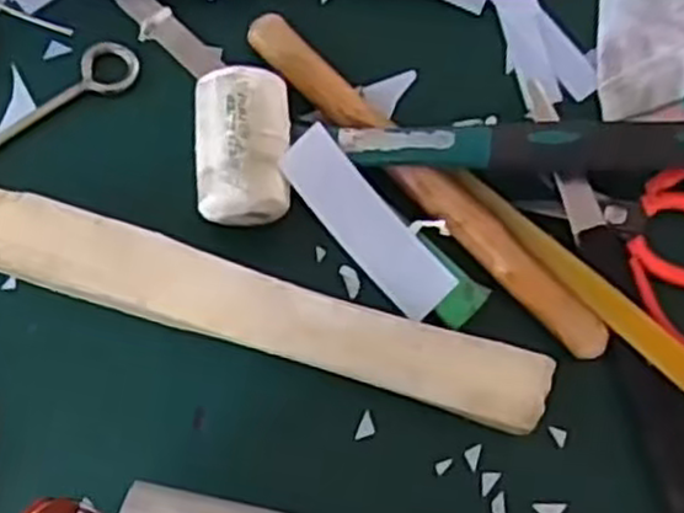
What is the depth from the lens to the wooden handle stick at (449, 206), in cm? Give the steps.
Edges: (256, 20), (605, 352)
Physical span across the view ≈ 25.3 cm
Span in the image = sqrt((605 - 256)^2 + (352 - 20)^2) = 482 px
Focal length ≈ 880 px
Distance = focal length * physical span / span in the image = 880 * 25.3 / 482 = 46.2 cm
